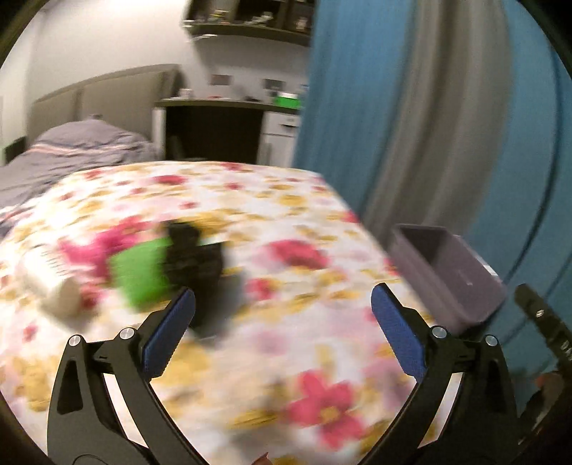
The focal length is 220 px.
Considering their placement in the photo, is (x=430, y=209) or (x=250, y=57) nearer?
(x=430, y=209)

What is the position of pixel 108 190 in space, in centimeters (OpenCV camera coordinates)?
(-39.2, -8.3, 36.7)

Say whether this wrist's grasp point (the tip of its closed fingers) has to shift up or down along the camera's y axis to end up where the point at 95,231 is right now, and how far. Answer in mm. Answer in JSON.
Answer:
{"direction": "up", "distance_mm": 28}

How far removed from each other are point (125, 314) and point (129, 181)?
376 millimetres

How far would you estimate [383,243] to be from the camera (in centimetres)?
54.3

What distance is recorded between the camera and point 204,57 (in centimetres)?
130.2

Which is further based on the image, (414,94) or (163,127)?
(163,127)

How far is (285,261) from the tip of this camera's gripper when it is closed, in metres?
0.162

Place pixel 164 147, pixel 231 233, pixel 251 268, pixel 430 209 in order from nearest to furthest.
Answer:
1. pixel 251 268
2. pixel 231 233
3. pixel 430 209
4. pixel 164 147

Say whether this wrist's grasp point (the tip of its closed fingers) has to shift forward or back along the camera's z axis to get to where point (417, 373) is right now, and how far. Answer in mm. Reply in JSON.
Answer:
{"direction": "back", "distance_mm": 76}

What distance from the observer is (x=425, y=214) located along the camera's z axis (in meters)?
0.454

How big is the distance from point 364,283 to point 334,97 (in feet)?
2.789

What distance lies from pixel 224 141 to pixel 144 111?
27.35 inches

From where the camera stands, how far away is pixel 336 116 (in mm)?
809

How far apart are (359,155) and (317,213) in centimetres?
35.2

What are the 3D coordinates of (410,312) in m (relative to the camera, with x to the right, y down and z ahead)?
(0.055, 0.037, 0.078)

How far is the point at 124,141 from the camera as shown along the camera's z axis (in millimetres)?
1070

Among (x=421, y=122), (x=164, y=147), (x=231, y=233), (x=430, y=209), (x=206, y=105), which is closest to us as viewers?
(x=231, y=233)

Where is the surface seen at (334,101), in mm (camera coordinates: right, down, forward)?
(222, -551, 823)

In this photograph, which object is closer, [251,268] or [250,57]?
[251,268]

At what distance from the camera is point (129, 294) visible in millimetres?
171

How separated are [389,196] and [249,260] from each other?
0.406 meters

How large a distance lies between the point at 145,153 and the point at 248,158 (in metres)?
0.701

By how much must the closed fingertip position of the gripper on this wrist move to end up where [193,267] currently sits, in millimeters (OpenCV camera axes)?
(-79, 0, 48)

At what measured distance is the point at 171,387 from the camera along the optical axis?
0.127 meters

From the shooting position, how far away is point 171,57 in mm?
1208

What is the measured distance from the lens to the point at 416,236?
1.237 feet
